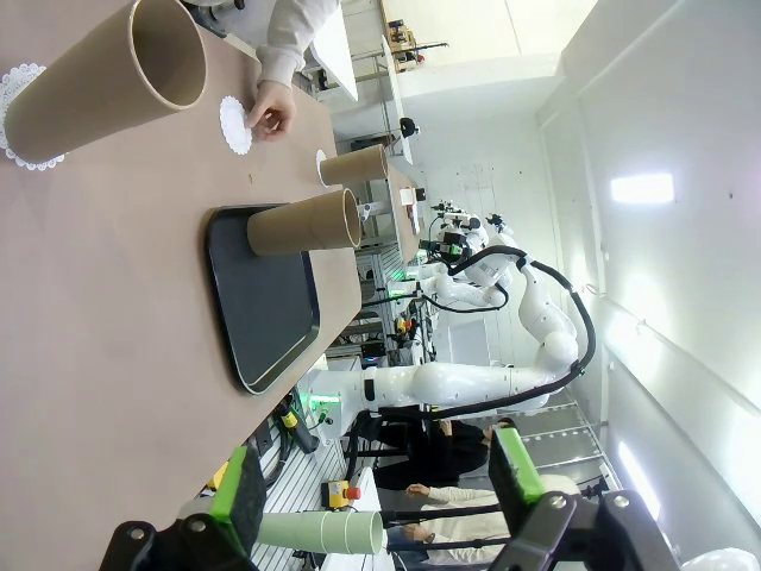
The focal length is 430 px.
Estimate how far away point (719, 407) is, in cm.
202.2
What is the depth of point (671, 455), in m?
2.661
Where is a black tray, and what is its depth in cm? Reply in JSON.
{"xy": [265, 296], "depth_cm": 66.1}
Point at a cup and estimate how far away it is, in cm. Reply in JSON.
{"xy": [321, 223], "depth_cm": 58.0}
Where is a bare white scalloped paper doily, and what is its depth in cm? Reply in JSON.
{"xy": [239, 137], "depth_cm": 62.6}
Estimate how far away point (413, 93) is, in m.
3.899
